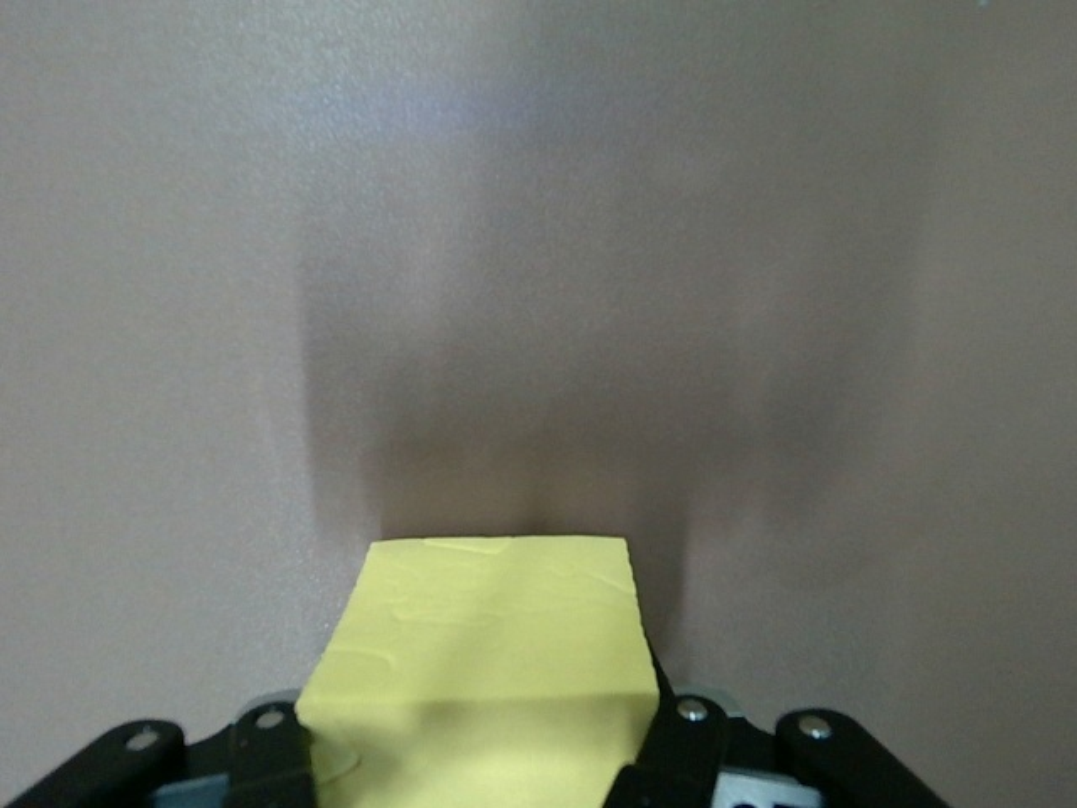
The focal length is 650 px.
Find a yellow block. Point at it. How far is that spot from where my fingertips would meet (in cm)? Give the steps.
Where the fingertips would meet: pixel (499, 643), depth ~ 16.4 cm
Yellow block: pixel (483, 677), depth ~ 11.1 cm
Forward = object depth - fingertip depth = 11.1 - 16.4 = -5.3 cm
Right of the fingertips ~ 0.1 cm
Down from the fingertips ~ -1.3 cm
Straight-line distance = sqrt(forward**2 + right**2 + down**2) = sqrt((-5.3)**2 + 0.1**2 + (-1.3)**2) = 5.5 cm
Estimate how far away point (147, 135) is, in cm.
14.4
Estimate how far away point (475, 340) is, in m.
0.158
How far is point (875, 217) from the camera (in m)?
0.156
